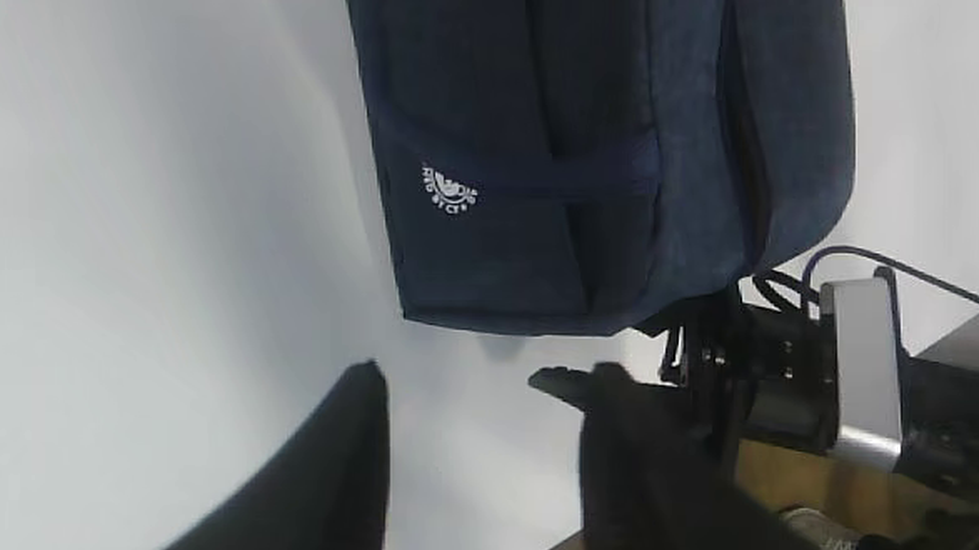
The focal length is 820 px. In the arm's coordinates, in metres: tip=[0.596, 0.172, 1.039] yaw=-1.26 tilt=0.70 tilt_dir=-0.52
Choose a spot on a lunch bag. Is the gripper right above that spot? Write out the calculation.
Lunch bag: at (604, 67)
Where the gripper would land: (138, 332)
Offset right in the picture ≈ 0.122 m
Offset up in the picture ≈ 0.098 m
Picture right, in the arm's axes = (cos(yaw), sin(yaw)) = (cos(-1.26), sin(-1.26)) = (0.306, -0.952)
Picture up, in the arm's axes = (-sin(yaw), cos(yaw)) = (0.952, 0.306)
Move = offset right · picture right + offset up · picture up = 0.122 · (0.306, -0.952) + 0.098 · (0.952, 0.306) = (0.131, -0.086) m
New position = tip + move = (0.596, 0.172) + (0.131, -0.086) = (0.727, 0.086) m
Length of the move = √(0.131² + (-0.086)²) = 0.157 m
Lined up (within 0.02 m)? 0.157 ≥ 0.02, so no
